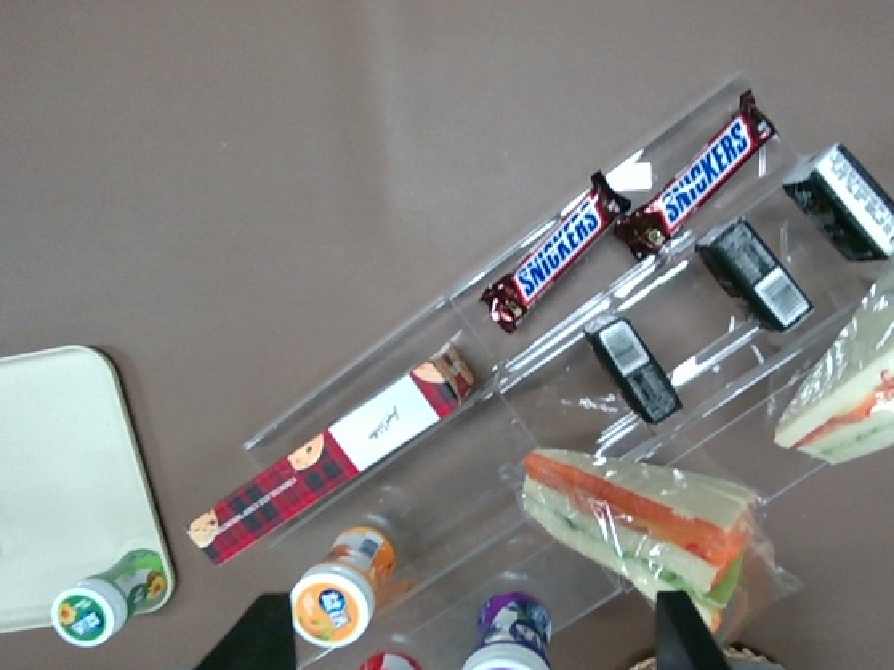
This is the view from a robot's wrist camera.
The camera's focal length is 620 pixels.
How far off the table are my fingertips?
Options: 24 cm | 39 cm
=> 39 cm
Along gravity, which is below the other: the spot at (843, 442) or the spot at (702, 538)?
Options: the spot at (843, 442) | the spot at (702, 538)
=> the spot at (843, 442)
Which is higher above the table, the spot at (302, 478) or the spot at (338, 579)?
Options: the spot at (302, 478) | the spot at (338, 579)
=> the spot at (338, 579)
